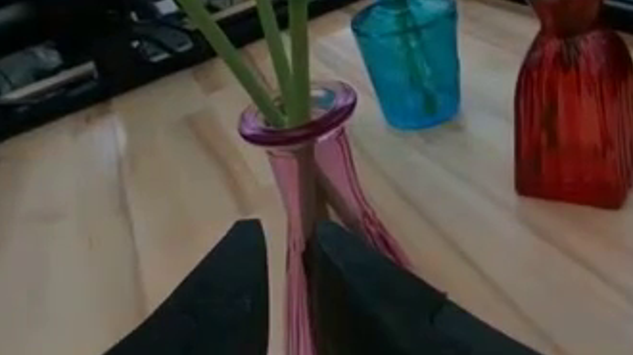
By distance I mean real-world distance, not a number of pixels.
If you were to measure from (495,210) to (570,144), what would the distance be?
0.05m

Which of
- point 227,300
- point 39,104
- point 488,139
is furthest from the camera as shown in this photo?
point 39,104

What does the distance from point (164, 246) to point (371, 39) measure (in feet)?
0.64

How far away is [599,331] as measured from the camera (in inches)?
10.63

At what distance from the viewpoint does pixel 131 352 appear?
6.2 cm

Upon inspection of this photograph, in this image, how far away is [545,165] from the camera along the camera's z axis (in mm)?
336

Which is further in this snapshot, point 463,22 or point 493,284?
point 463,22

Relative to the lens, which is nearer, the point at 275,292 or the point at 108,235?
the point at 275,292

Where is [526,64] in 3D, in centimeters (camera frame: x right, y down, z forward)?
(10.4, -5.7, 32.4)

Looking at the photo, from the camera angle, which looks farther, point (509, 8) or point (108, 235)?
point (509, 8)

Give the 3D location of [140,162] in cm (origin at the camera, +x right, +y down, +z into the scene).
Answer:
(-14.7, -1.3, 50.6)

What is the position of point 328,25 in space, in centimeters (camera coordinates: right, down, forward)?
(1.2, -16.3, 66.8)

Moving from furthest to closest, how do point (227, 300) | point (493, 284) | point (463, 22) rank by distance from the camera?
1. point (463, 22)
2. point (493, 284)
3. point (227, 300)

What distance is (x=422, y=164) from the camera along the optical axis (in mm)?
402

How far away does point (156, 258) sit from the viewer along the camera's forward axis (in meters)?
0.39

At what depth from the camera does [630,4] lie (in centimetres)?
47.7

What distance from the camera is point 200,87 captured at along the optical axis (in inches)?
24.33

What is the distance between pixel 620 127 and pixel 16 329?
1.142 ft

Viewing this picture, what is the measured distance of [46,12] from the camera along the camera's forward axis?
0.61 m

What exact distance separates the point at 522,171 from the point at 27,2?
90.5 centimetres

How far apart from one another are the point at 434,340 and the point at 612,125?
0.932 ft

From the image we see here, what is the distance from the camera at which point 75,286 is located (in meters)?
0.38

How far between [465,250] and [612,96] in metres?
0.10
